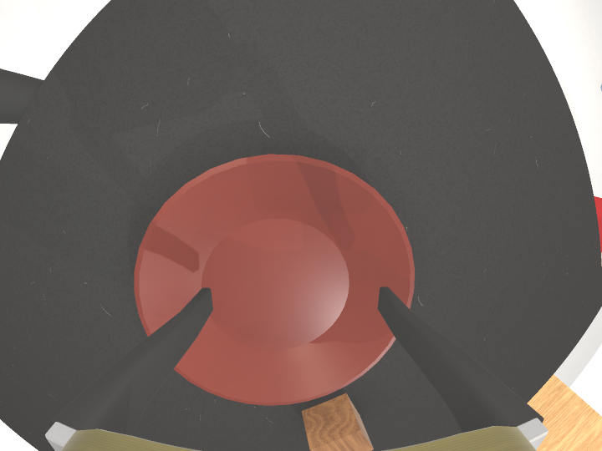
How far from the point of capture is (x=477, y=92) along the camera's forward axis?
157 mm

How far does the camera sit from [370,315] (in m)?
0.17

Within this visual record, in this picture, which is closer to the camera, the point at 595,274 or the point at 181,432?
the point at 181,432

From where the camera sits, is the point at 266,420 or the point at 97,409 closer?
the point at 97,409

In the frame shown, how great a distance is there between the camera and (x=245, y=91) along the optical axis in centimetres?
13.8

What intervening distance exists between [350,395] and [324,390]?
0.05 meters

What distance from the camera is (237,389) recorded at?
16.2 cm

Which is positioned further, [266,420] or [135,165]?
[266,420]

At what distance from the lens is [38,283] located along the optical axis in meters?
0.14

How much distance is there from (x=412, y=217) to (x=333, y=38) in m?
0.12

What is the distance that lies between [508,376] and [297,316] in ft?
0.97

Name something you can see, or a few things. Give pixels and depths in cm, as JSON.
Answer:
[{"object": "plate", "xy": [276, 276], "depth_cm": 16.3}, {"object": "cube", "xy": [335, 427], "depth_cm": 17.4}]

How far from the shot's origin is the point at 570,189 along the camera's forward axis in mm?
194

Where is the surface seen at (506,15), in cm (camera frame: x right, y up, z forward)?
(16.6, 17.1, 14.3)

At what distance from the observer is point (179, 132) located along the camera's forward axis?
138mm

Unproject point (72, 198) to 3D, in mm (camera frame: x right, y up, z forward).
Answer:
(-140, 17, 135)

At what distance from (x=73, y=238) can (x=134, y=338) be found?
7.9 cm

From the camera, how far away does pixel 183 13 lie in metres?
0.12
